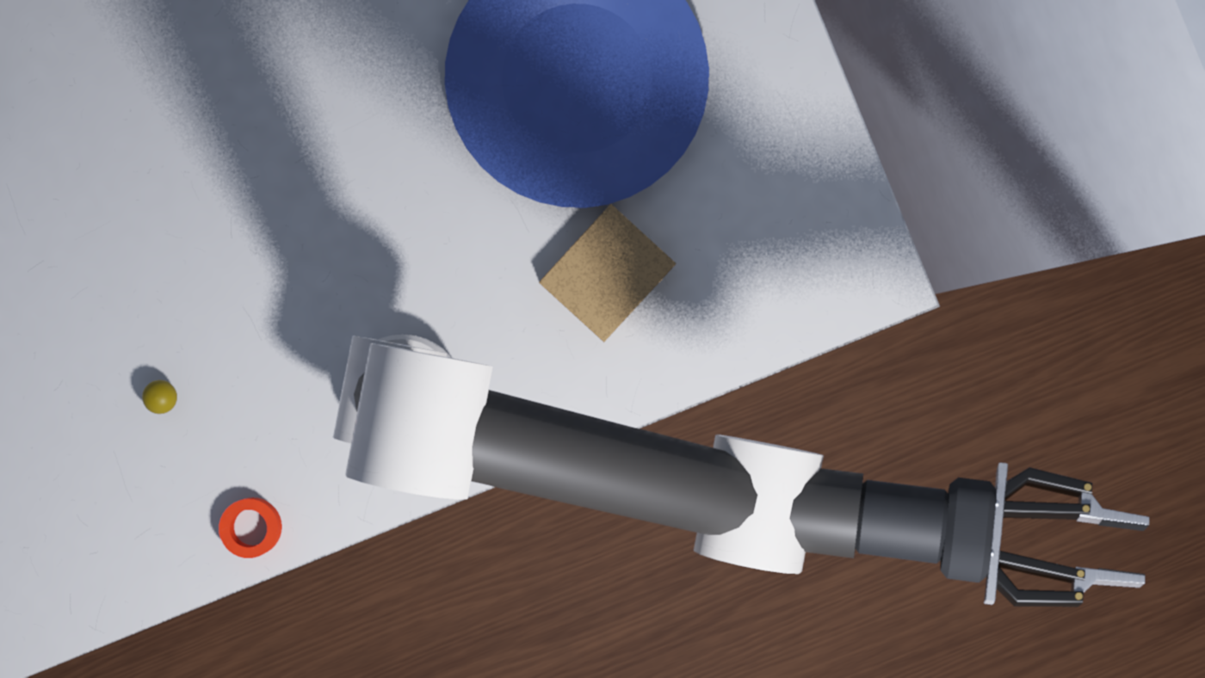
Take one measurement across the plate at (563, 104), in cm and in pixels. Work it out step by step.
Real span ≈ 22.1 cm
Edge pixels: (448, 104), (705, 104)
Span in the image = 705 - 448 = 257 px
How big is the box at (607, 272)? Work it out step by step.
Real span ≈ 9.0 cm
Edge pixels: (571, 312), (643, 234)
Span in the image = sqrt((643 - 571)^2 + (312 - 234)^2) = 106 px
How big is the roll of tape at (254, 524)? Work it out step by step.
Real span ≈ 5.4 cm
Edge pixels: (222, 541), (278, 513)
Span in the image = sqrt((278 - 222)^2 + (541 - 513)^2) = 63 px
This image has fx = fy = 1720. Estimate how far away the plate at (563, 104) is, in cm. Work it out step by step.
Depth = focal length * real span / span in the image = 1720 * 22.1 / 257 = 147.9 cm
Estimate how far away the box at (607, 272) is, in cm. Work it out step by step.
Depth = focal length * real span / span in the image = 1720 * 9.0 / 106 = 146.0 cm
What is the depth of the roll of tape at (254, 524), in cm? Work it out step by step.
Depth = focal length * real span / span in the image = 1720 * 5.4 / 63 = 147.4 cm
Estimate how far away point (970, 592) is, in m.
2.427
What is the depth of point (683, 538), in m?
2.427
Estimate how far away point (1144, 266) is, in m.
2.435
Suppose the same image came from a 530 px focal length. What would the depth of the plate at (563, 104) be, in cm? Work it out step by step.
Depth = focal length * real span / span in the image = 530 * 22.1 / 257 = 45.6 cm
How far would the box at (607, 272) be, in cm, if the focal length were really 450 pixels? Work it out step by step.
Depth = focal length * real span / span in the image = 450 * 9.0 / 106 = 38.2 cm
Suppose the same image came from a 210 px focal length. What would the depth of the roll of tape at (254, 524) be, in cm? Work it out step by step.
Depth = focal length * real span / span in the image = 210 * 5.4 / 63 = 18.0 cm
